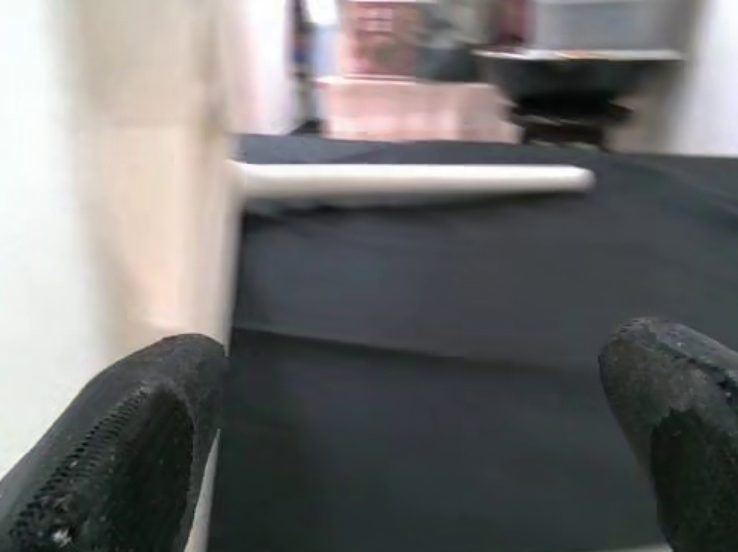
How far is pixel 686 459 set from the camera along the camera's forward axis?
7.8cm

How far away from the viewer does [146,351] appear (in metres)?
0.09

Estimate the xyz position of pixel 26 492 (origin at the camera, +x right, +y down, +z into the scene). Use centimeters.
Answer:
(-3.4, 2.2, 6.0)

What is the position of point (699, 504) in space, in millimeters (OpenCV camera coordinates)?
(41, 28, 75)

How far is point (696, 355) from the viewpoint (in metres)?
0.08

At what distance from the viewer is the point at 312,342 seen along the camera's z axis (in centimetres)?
36.1

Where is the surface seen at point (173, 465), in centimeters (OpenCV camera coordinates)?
(-2.5, 2.4, 7.8)

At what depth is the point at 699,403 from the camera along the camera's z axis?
0.243ft

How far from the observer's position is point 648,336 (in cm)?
9.1

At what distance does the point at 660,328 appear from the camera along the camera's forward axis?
9.2 centimetres

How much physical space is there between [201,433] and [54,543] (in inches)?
1.21

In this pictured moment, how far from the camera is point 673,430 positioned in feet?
0.26

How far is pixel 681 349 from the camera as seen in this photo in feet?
0.27
